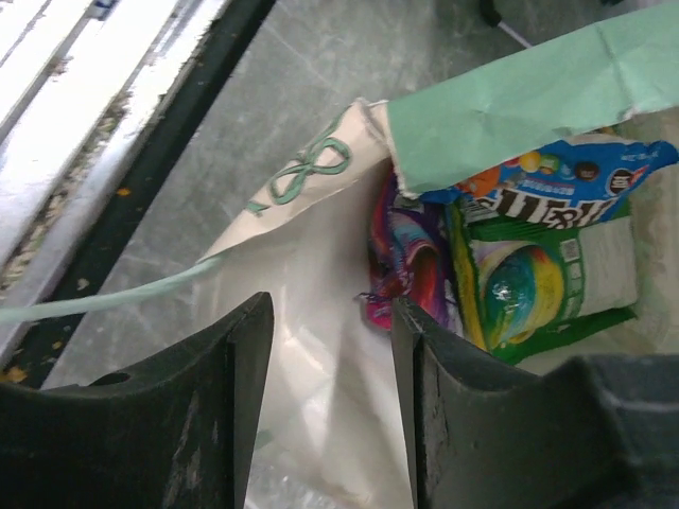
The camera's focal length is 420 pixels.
1. Find the depth of point (508, 24).
Options: 0.53 m | 0.14 m | 0.22 m | 0.34 m
0.34 m
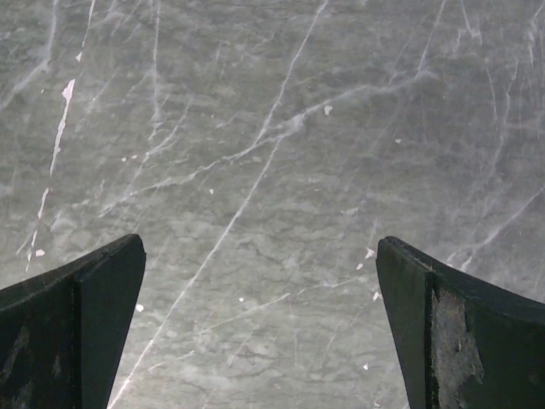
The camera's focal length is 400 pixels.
2. Find the depth of point (24, 173).
Options: 1.03 m | 1.67 m | 0.39 m | 0.63 m
0.39 m
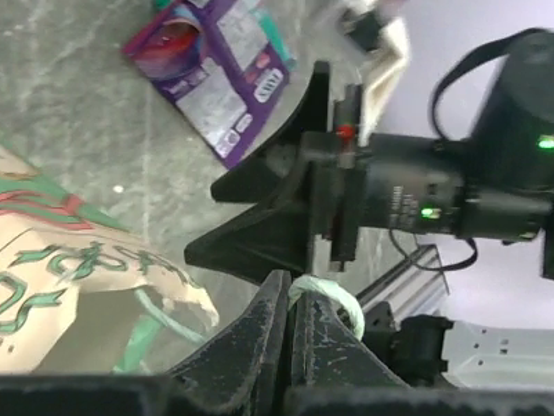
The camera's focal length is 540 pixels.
3. Find the depth of point (473, 267).
Options: 1.60 m | 0.48 m | 0.88 m | 2.91 m
0.88 m
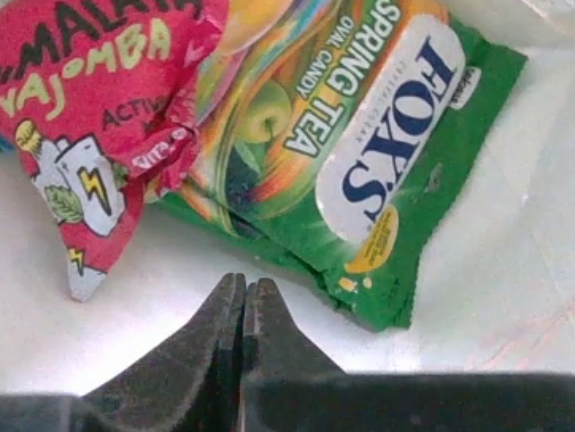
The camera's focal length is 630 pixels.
4. Find the depth of point (11, 192).
Options: 0.36 m | 1.09 m | 0.63 m | 0.21 m
0.21 m
